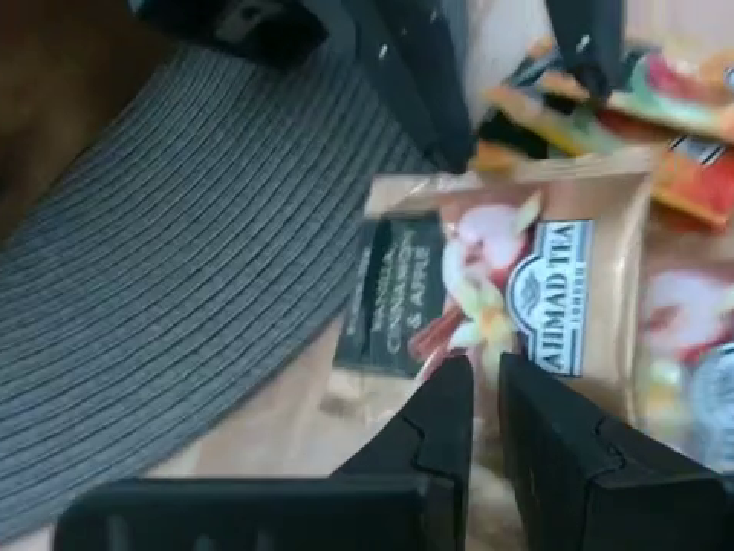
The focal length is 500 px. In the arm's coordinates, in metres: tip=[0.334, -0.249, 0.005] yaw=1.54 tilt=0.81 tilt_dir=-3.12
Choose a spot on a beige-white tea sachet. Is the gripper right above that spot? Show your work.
Beige-white tea sachet: pixel (506, 282)
Where the gripper would land: (478, 379)
Offset right in the picture: about 0.007 m
Offset up in the picture: about 0.015 m
Picture right, in the arm's axes = (cos(yaw), sin(yaw)) = (cos(1.54), sin(1.54)) = (0.031, 1.000)
Picture up, in the arm's axes = (-sin(yaw), cos(yaw)) = (-1.000, 0.031)
Move = offset right * picture right + offset up * picture up = 0.007 * (0.031, 1.000) + 0.015 * (-1.000, 0.031) = (-0.015, 0.007) m
New position = tip + move = (0.334, -0.249) + (-0.015, 0.007) = (0.319, -0.242) m
Length of the move = sqrt((-0.015)^2 + 0.007^2) = 0.017 m
Lined up (within 0.02 m)? 0.017 < 0.02, so yes
